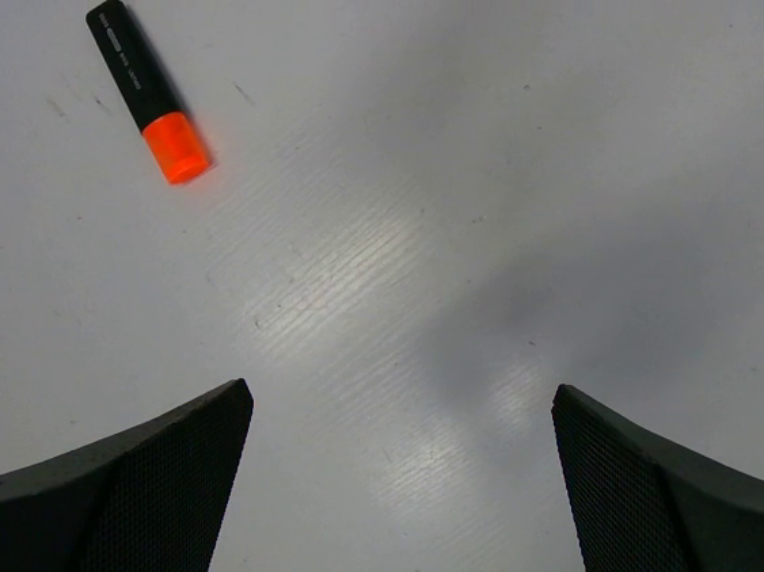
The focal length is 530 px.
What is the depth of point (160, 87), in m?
0.296
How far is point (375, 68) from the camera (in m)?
0.294
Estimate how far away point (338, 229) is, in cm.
30.8
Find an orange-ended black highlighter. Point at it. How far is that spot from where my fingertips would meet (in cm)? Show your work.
Where the fingertips would meet: at (399, 391), depth ~ 14.9 cm
Orange-ended black highlighter: at (164, 125), depth ~ 29.5 cm
Ahead = object depth - fingertip depth = 29.5 - 14.9 = 14.6 cm
Right of the fingertips ~ -13.7 cm
Down from the fingertips ~ -13.2 cm
Total distance = sqrt(ahead**2 + right**2 + down**2) = sqrt(14.6**2 + (-13.7)**2 + (-13.2)**2) = 24.0 cm
